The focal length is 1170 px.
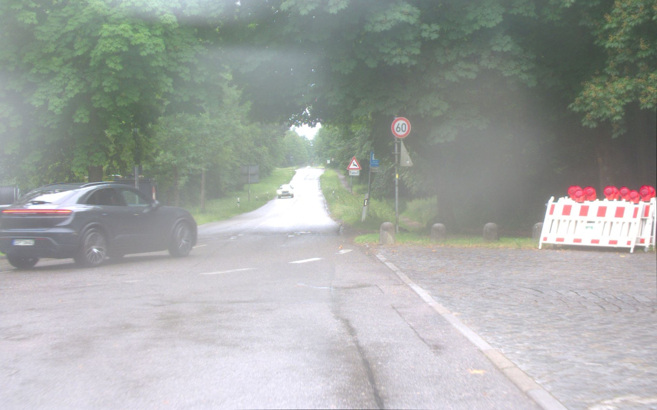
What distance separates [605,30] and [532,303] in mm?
20246

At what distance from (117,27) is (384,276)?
687 inches

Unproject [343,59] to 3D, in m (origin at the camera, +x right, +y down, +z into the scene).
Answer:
(0.53, -4.35, 36.39)

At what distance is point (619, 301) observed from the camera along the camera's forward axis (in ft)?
48.8

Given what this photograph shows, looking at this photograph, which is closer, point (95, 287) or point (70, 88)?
point (95, 287)

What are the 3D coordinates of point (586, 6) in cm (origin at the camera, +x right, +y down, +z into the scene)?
(839, -624, 3778)

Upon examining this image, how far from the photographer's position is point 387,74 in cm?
3559

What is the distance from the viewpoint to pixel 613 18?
33.0 m

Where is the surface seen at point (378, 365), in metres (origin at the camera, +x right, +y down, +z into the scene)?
(0.42, 1.32, 9.47)

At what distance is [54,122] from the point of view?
36.4 m

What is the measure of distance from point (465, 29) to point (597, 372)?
26446 millimetres

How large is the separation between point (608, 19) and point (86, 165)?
16.1m

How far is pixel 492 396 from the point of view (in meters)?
7.98

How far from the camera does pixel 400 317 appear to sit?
12.9m

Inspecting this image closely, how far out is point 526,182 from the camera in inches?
2038

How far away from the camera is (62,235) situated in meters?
21.3

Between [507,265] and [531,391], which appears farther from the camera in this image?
[507,265]

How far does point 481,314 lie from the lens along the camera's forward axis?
13229 mm

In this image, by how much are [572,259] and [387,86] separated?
1454cm

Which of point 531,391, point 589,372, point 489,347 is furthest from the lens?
point 489,347

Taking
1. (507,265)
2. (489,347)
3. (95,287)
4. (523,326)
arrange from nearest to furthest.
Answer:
(489,347)
(523,326)
(95,287)
(507,265)

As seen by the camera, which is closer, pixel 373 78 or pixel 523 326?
pixel 523 326

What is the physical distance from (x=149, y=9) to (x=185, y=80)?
14.9 feet
